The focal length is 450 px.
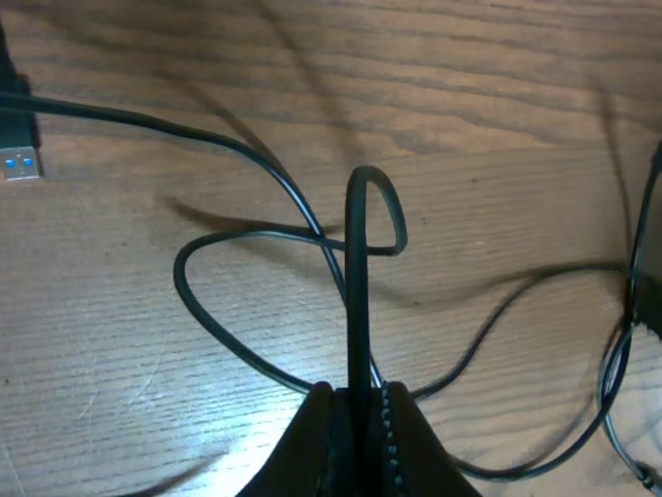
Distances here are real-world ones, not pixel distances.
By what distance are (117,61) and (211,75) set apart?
1.53 inches

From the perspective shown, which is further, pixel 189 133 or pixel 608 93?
pixel 608 93

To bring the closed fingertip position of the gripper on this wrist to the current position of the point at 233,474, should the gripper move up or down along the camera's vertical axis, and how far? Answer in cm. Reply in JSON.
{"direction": "down", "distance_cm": 8.0}

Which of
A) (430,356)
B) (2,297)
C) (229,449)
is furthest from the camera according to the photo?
(430,356)

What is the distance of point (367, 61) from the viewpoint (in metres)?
0.228

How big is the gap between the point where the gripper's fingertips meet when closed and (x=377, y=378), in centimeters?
15.3

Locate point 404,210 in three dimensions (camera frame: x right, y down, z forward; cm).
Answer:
(4.0, -2.0, 24.0)

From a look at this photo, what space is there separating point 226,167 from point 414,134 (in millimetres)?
99

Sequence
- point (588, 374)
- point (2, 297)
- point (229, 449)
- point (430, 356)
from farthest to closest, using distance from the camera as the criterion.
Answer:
point (588, 374) → point (430, 356) → point (229, 449) → point (2, 297)

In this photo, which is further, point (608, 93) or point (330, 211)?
point (608, 93)

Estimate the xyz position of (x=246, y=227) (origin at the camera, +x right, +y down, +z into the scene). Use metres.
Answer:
(-0.040, -0.010, 0.220)

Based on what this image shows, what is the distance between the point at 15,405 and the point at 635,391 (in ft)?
1.188

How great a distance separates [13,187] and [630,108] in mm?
342

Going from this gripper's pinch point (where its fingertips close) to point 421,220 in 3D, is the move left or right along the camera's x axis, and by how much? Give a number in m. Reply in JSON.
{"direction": "right", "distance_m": 0.044}

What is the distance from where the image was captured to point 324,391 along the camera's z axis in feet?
0.287

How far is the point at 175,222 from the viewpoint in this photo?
0.693ft

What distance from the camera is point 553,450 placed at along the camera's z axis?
28.2cm

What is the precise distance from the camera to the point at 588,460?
0.952 feet

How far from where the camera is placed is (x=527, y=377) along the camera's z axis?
0.271 m

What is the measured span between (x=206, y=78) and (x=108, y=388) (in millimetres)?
149

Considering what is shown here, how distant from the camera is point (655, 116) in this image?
0.924 ft

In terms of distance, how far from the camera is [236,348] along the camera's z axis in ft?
0.732

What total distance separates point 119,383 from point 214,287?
60 mm

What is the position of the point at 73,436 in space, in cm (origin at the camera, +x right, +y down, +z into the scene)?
(-11.5, 8.5, 20.8)

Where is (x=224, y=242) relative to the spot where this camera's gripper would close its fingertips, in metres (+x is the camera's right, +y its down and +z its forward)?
(-0.056, -0.037, 0.122)

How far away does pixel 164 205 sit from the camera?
209 mm

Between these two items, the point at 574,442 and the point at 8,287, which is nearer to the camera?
the point at 8,287
